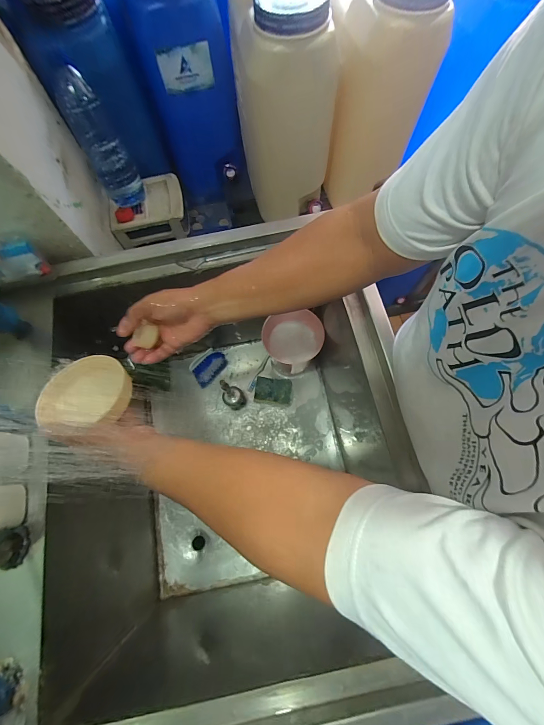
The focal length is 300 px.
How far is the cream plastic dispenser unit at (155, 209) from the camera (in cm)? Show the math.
Edge pixels: (109, 218), (183, 203)
Actual span: about 17.9 cm
Span in the image = sqrt((183 - 109)^2 + (218 - 203)^2) = 76 px
Depth = focal length * actual span / span in the image = 300 * 17.9 / 76 = 70.7 cm
